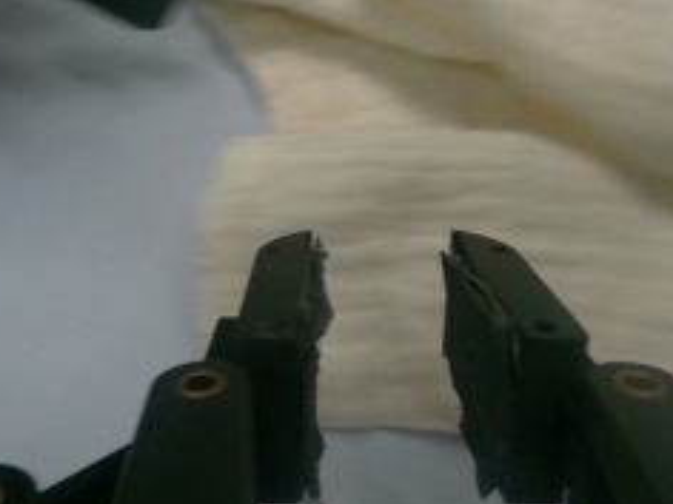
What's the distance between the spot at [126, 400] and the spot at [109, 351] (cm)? 1.5 centimeters.
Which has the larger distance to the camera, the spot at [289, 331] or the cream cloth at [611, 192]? The cream cloth at [611, 192].
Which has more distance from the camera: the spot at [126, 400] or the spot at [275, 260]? The spot at [126, 400].
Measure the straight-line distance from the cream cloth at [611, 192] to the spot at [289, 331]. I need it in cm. 11.4 centimeters.
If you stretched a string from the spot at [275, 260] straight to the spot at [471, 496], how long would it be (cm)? 7.0 centimeters.
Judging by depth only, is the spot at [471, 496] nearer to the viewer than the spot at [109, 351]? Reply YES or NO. YES.
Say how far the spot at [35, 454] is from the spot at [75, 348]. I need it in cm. 2.7 centimeters.
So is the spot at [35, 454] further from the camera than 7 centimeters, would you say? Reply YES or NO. YES.
